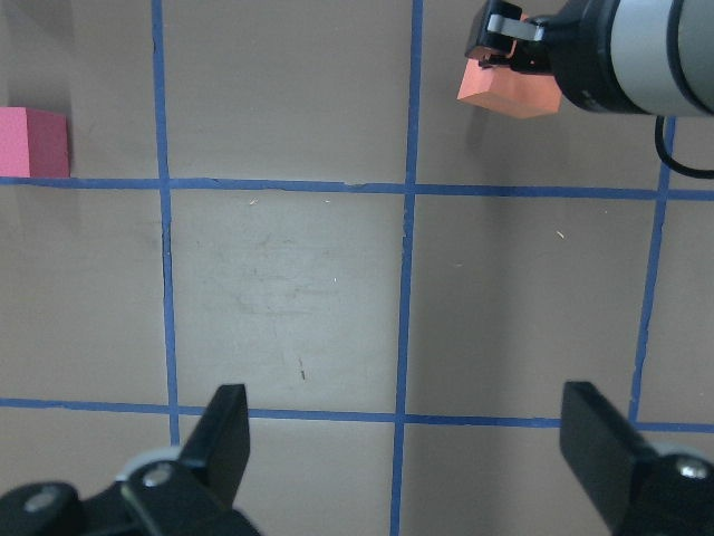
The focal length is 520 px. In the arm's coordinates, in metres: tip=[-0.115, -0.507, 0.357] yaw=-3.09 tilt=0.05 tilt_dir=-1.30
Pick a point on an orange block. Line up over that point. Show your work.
Orange block: at (519, 95)
Going straight down, the gripper lands at: (390, 247)
Offset right in the image ≈ 0.092 m
Offset up in the image ≈ 0.122 m
Image right, in the arm's axes = (cos(yaw), sin(yaw)) = (cos(-3.09), sin(-3.09)) = (-0.999, -0.052)
Image up, in the arm's axes = (-sin(yaw), cos(yaw)) = (0.052, -0.999)
Move = offset right × image right + offset up × image up = 0.092 × (-0.999, -0.052) + 0.122 × (0.052, -0.999) = (-0.086, -0.127) m
Target = tip + move = (-0.115, -0.507) + (-0.086, -0.127) = (-0.201, -0.634) m
Distance to move = √((-0.086)² + (-0.127)²) = 0.153 m
Lined up to begin with (within 0.02 m)? 0.153 ≥ 0.02, so no
